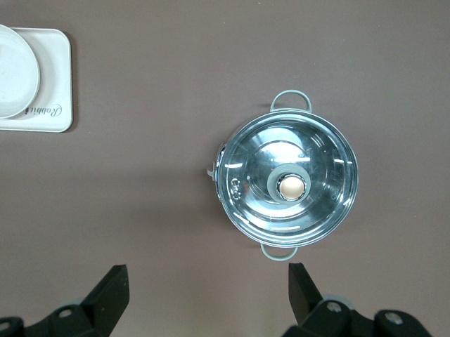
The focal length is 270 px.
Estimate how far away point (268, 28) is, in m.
0.562
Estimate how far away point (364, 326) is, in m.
0.099
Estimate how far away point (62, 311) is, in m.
0.103
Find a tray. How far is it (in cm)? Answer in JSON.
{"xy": [49, 112], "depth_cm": 60.8}
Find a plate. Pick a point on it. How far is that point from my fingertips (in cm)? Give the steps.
Where the fingertips would meet: pixel (208, 268), depth ~ 16.4 cm
Plate: pixel (19, 67), depth ~ 60.1 cm
Forward = object depth - fingertip depth = 60.1 - 16.4 = 43.7 cm
Right of the fingertips ~ -45.1 cm
Down from the fingertips ~ -28.9 cm
Straight-line distance = sqrt(forward**2 + right**2 + down**2) = sqrt(43.7**2 + (-45.1)**2 + (-28.9)**2) = 69.1 cm
